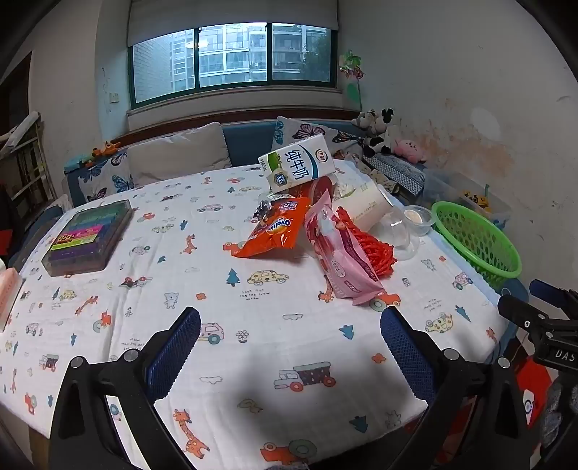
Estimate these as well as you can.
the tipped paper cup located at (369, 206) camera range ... 29.0 centimeters
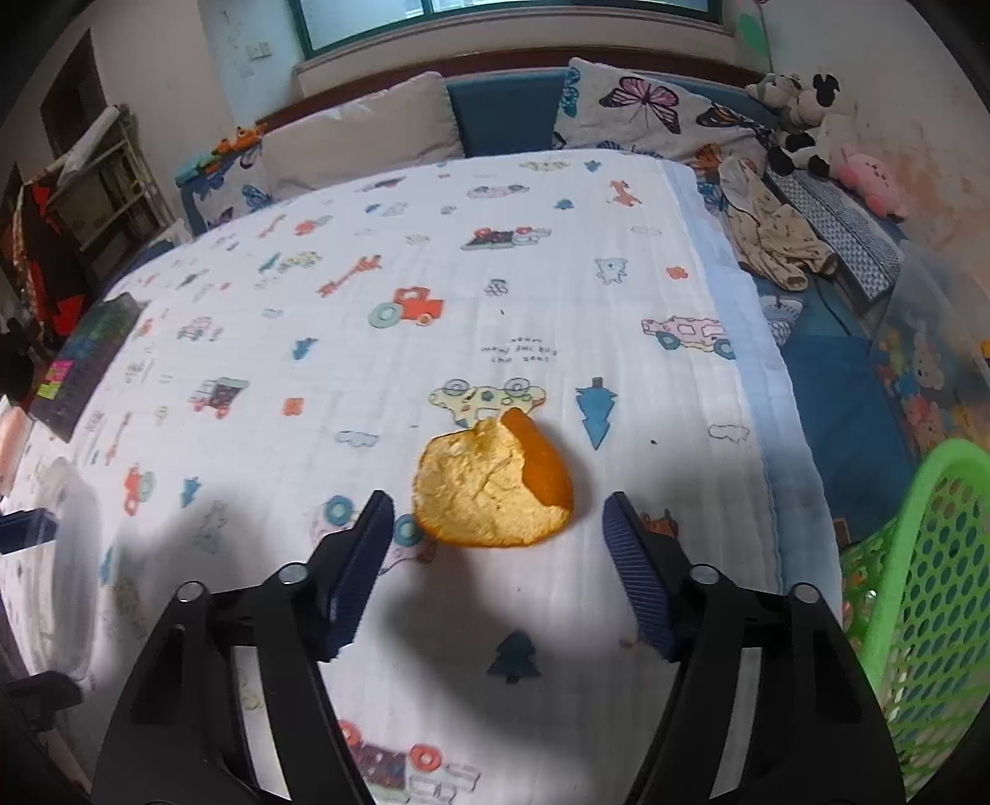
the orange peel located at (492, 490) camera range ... 12.0 centimeters
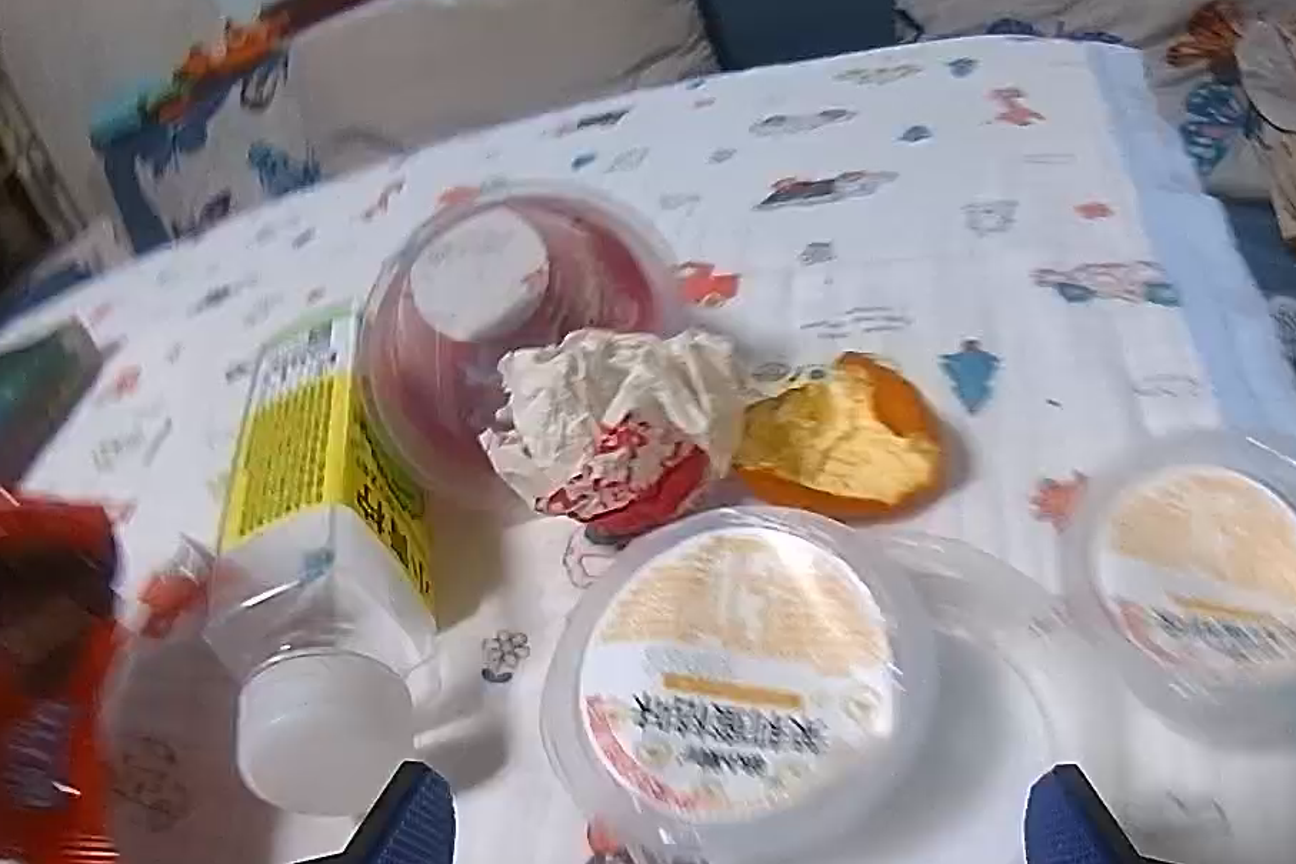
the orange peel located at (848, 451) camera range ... 21.3 centimeters
